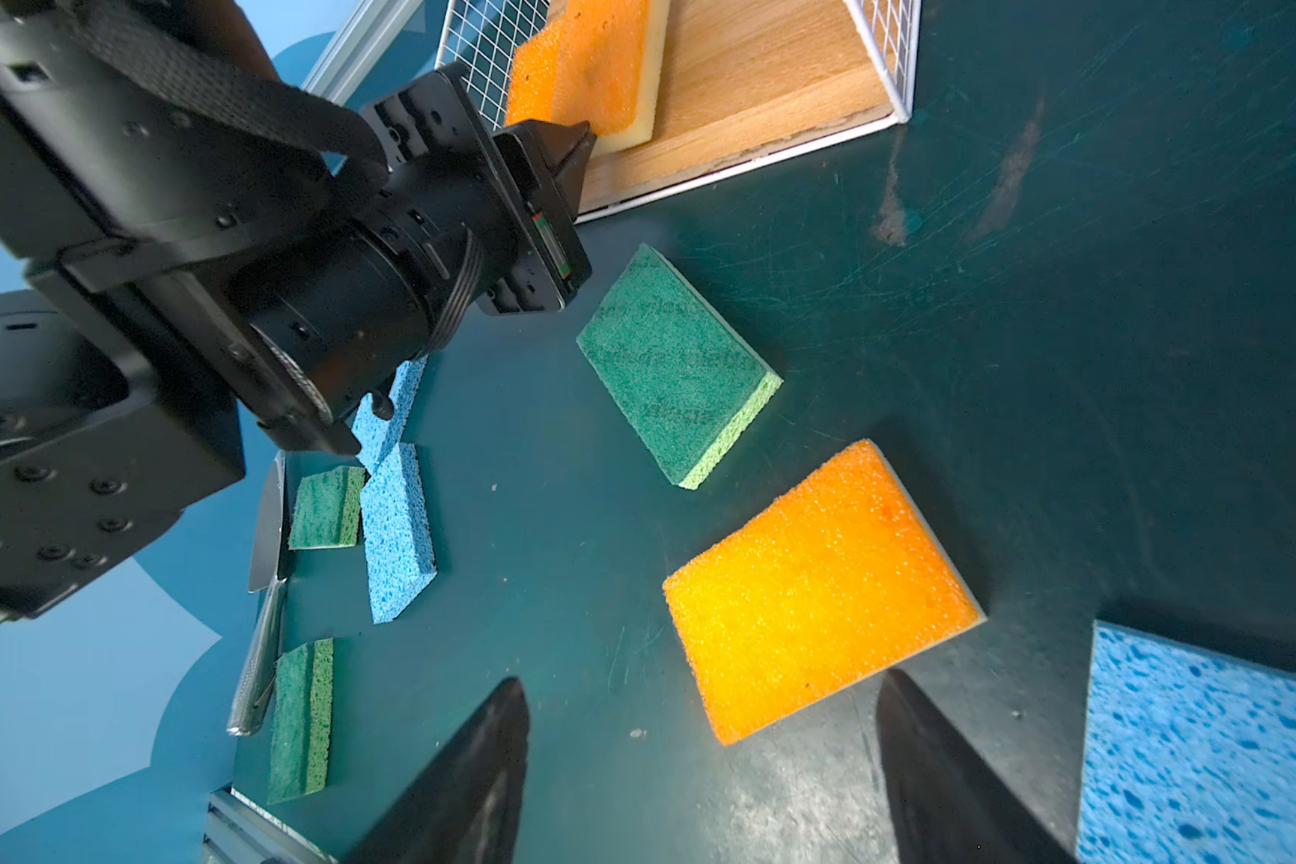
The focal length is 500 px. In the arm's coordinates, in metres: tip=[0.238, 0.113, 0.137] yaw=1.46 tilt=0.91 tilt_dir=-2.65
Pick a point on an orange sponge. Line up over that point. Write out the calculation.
Orange sponge: pixel (829, 591)
Going straight down, the gripper lands at: (873, 640)
Offset right in the image ≈ -0.015 m
Offset up in the image ≈ 0.015 m
Image right, in the arm's axes = (cos(yaw), sin(yaw)) = (cos(1.46), sin(1.46)) = (0.111, 0.994)
Image up, in the arm's axes = (-sin(yaw), cos(yaw)) = (-0.994, 0.111)
Move = offset right · image right + offset up · image up = -0.015 · (0.111, 0.994) + 0.015 · (-0.994, 0.111) = (-0.017, -0.013) m
New position = tip + move = (0.238, 0.113) + (-0.017, -0.013) = (0.221, 0.100) m
Distance to move = √((-0.017)² + (-0.013)²) = 0.021 m
Lined up before moving (within 0.02 m)? 0.021 ≥ 0.02, so no
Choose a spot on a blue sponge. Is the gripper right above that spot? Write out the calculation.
Blue sponge: pixel (395, 516)
Going straight down, the gripper lands at: (873, 640)
Offset right in the image ≈ -0.390 m
Offset up in the image ≈ 0.057 m
Image right, in the arm's axes = (cos(yaw), sin(yaw)) = (cos(1.46), sin(1.46)) = (0.111, 0.994)
Image up, in the arm's axes = (-sin(yaw), cos(yaw)) = (-0.994, 0.111)
Move = offset right · image right + offset up · image up = -0.390 · (0.111, 0.994) + 0.057 · (-0.994, 0.111) = (-0.100, -0.381) m
New position = tip + move = (0.238, 0.113) + (-0.100, -0.381) = (0.138, -0.268) m
Distance to move = √((-0.100)² + (-0.381)²) = 0.394 m
Lined up (within 0.02 m)? 0.394 ≥ 0.02, so no
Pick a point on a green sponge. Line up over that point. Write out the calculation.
Green sponge: pixel (689, 382)
Going straight down, the gripper lands at: (873, 640)
Offset right in the image ≈ -0.080 m
Offset up in the image ≈ 0.106 m
Image right, in the arm's axes = (cos(yaw), sin(yaw)) = (cos(1.46), sin(1.46)) = (0.111, 0.994)
Image up, in the arm's axes = (-sin(yaw), cos(yaw)) = (-0.994, 0.111)
Move = offset right · image right + offset up · image up = -0.080 · (0.111, 0.994) + 0.106 · (-0.994, 0.111) = (-0.114, -0.068) m
New position = tip + move = (0.238, 0.113) + (-0.114, -0.068) = (0.124, 0.045) m
Distance to move = √((-0.114)² + (-0.068)²) = 0.133 m
Lined up before moving (within 0.02 m)? 0.133 ≥ 0.02, so no
